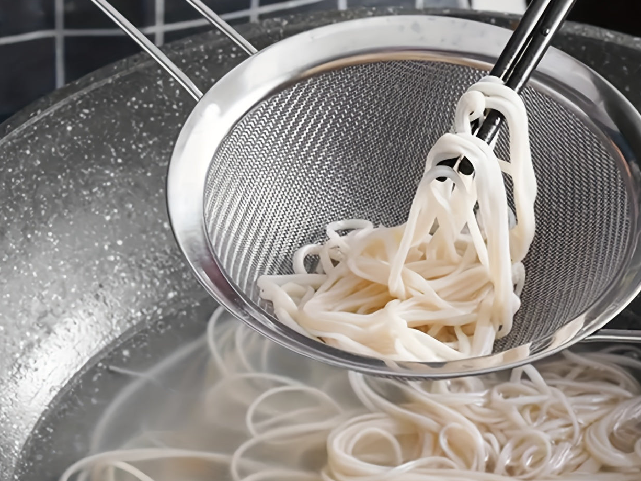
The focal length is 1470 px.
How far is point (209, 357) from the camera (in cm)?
59.0
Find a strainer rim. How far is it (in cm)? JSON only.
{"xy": [361, 48], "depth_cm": 53.0}
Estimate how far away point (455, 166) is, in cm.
50.1
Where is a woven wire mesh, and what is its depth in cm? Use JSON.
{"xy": [382, 174], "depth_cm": 56.5}
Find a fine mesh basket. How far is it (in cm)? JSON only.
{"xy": [373, 170], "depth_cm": 56.6}
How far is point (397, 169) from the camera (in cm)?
56.7
